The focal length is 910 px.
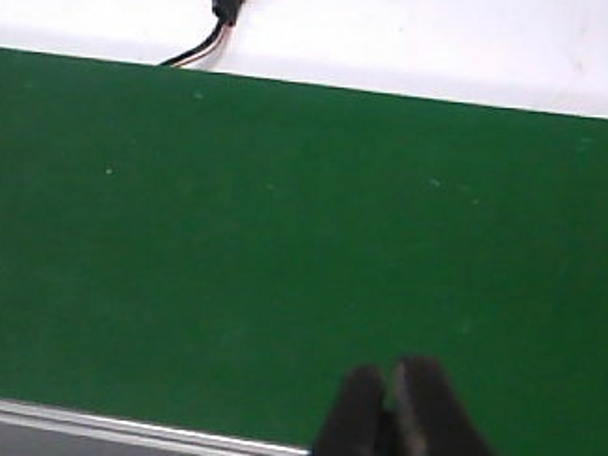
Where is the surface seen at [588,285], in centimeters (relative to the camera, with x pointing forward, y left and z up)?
(31.1, -9.8, -2.0)

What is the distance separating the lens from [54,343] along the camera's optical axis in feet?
1.063

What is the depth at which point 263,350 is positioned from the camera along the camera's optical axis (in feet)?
1.028

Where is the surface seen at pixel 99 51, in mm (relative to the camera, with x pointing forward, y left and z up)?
(490, 107, 93)

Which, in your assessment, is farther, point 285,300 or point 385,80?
point 385,80

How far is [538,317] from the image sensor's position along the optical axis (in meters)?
0.307

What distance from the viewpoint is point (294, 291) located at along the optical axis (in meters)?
0.324

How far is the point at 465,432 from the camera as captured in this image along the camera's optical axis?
0.092 meters

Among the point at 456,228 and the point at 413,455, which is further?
the point at 456,228

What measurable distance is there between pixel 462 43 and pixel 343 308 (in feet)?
0.676

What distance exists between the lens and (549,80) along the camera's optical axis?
0.448m

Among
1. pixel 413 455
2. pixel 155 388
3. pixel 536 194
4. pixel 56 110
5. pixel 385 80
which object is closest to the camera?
pixel 413 455

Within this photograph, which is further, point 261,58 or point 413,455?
point 261,58

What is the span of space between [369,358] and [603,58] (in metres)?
0.234

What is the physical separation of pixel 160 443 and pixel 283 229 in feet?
0.278

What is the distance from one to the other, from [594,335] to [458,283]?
49mm

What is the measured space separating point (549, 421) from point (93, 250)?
6.75 inches

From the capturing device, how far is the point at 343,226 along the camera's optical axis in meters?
0.336

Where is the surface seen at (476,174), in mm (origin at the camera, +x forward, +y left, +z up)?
(341, -65, 20)

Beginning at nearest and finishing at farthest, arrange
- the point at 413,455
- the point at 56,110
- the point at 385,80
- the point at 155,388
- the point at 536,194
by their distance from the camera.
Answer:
the point at 413,455
the point at 155,388
the point at 536,194
the point at 56,110
the point at 385,80

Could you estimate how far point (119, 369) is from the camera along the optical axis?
316 mm

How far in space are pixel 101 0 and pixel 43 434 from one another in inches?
10.51

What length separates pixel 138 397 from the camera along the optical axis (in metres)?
0.310
